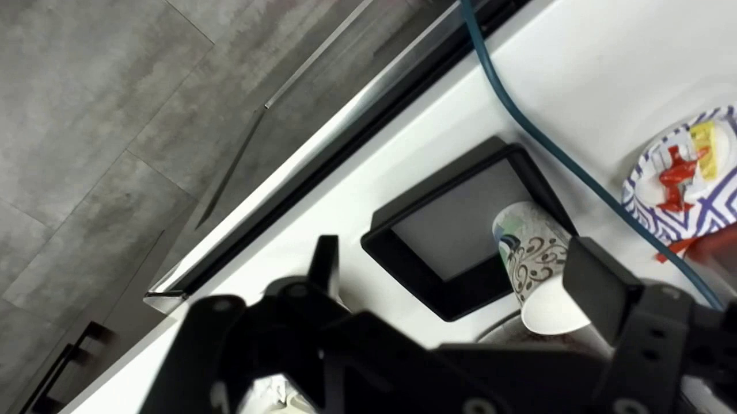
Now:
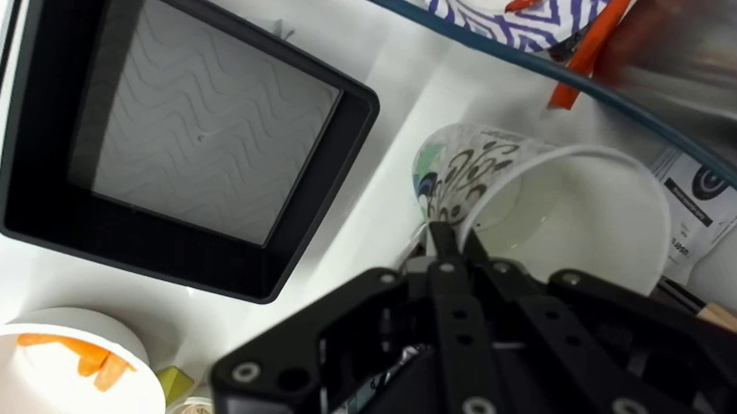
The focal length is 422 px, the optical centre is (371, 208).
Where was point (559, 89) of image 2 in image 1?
[659, 254]
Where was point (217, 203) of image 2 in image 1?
[437, 254]
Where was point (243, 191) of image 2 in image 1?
[456, 253]
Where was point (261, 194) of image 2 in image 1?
[464, 257]
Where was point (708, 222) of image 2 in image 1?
hidden
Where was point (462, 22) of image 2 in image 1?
[636, 214]
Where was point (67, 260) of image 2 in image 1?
hidden
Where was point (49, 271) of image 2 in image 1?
hidden
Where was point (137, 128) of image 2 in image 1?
hidden
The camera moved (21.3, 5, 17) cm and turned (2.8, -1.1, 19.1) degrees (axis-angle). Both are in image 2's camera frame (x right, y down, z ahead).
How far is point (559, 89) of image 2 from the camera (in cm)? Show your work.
In image 1: (659, 254)
Lens distortion: small
Corrected for the turn = (659, 254) rotated by (-2.8, 1.1, -19.1) degrees = (674, 176)
Parallax in x = 674 - 559 = 115 px
Pixels from centre = 674 - 371 = 303 px
Depth = (focal length × move right - pixels from centre × move ahead) / parallax = (422 × 21.3 - 303 × 17) / 115 = (8988.6 - 5151) / 115 = 3837.6 / 115 = 33.4 cm
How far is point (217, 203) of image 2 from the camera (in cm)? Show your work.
In image 1: (437, 254)
Lens distortion: small
Corrected for the turn = (437, 254) rotated by (-2.8, 1.1, -19.1) degrees = (461, 249)
Parallax in x = 461 - 217 = 244 px
Pixels from centre = 461 - 371 = 90 px
Depth = (focal length × move right - pixels from centre × move ahead) / parallax = (422 × 21.3 - 90 × 17) / 244 = (8988.6 - 1530) / 244 = 7458.6 / 244 = 30.6 cm
